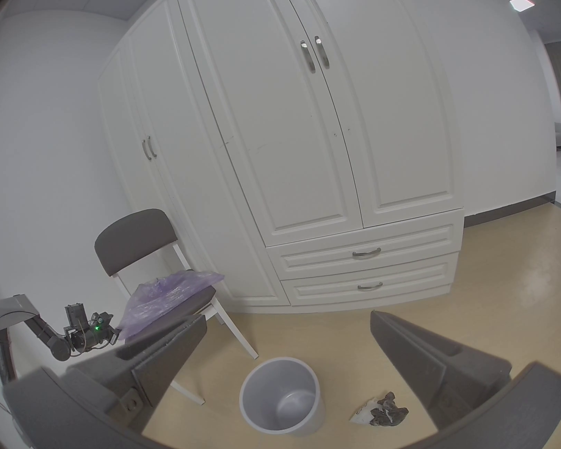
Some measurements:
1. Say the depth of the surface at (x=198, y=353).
81.9 centimetres
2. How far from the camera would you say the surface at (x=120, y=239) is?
64.5 centimetres
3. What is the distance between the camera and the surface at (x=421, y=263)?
59.2 centimetres
